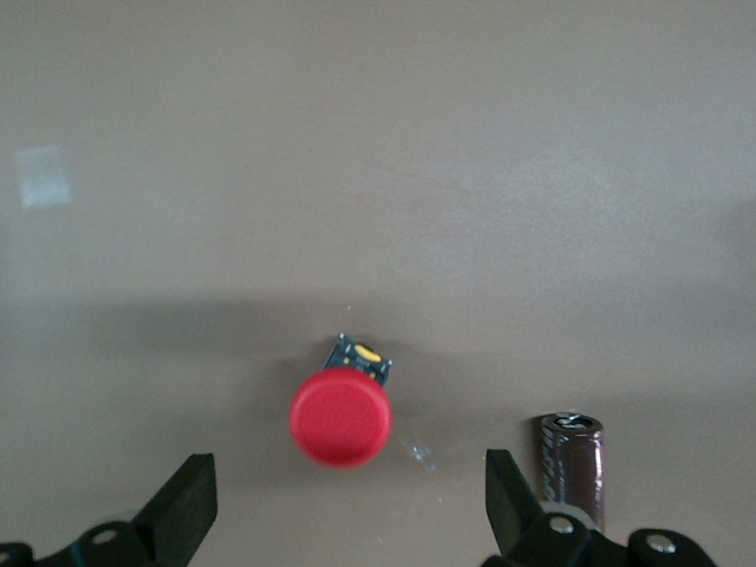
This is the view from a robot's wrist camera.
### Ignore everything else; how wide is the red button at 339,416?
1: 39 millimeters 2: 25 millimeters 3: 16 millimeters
1

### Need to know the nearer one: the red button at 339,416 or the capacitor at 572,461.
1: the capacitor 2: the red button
2

